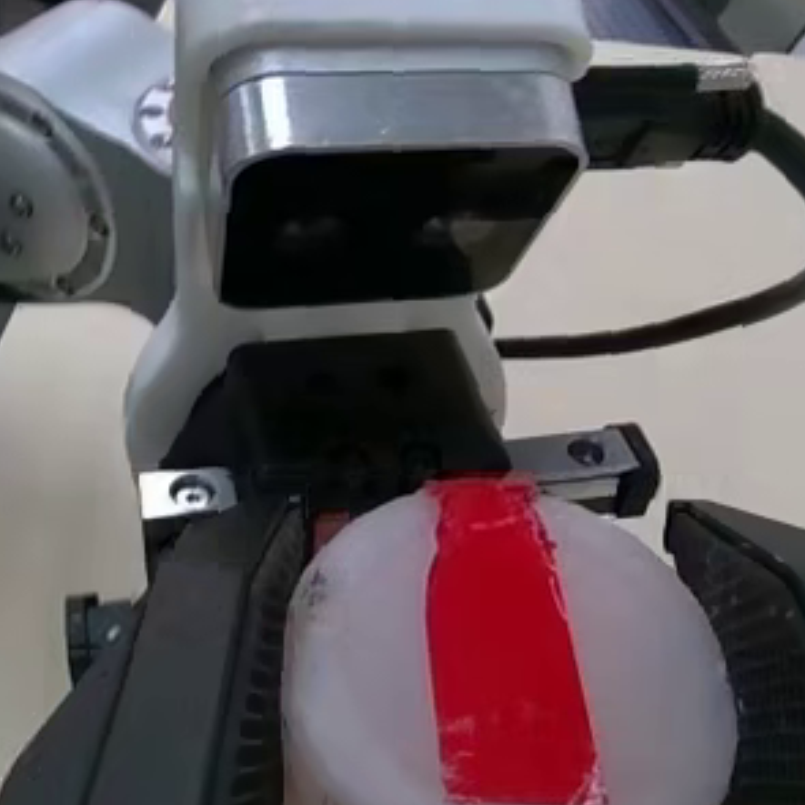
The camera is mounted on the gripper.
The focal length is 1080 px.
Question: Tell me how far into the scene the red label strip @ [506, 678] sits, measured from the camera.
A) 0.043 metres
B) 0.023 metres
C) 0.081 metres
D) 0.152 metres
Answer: C)

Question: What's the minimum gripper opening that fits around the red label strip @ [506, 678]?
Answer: 0.011 metres

